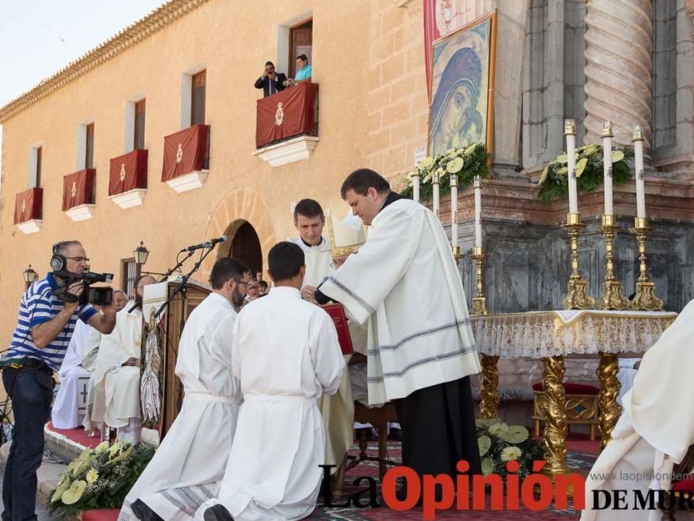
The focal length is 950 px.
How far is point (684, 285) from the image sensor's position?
7.44 metres

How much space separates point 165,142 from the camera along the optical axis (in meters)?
16.0

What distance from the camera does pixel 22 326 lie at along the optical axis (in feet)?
17.5

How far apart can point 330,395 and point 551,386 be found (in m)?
1.18

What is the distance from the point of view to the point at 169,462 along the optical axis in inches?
198

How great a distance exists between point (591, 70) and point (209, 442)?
4653 millimetres

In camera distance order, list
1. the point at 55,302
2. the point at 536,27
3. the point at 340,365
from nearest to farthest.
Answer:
the point at 340,365 → the point at 55,302 → the point at 536,27

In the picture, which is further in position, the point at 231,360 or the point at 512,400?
the point at 512,400

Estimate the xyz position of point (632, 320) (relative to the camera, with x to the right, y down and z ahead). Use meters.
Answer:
(1.48, 0.31, 4.92)

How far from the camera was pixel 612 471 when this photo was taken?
3.48 meters

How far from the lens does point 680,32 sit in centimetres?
782

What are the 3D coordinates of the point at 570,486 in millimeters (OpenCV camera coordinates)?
(1117, 1127, 4743)

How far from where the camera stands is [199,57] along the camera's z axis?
1580 centimetres

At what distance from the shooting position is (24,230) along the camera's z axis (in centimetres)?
2250

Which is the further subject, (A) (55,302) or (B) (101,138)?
(B) (101,138)

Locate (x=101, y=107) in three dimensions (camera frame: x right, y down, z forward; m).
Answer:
(-4.97, -3.09, 19.15)

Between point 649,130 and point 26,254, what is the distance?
1784 centimetres

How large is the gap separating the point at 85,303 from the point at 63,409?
501cm

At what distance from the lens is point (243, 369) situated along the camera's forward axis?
183 inches

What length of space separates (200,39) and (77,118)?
5506 millimetres

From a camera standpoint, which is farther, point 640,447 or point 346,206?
point 346,206

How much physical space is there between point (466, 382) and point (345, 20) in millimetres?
8334

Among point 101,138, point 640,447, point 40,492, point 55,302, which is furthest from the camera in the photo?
point 101,138
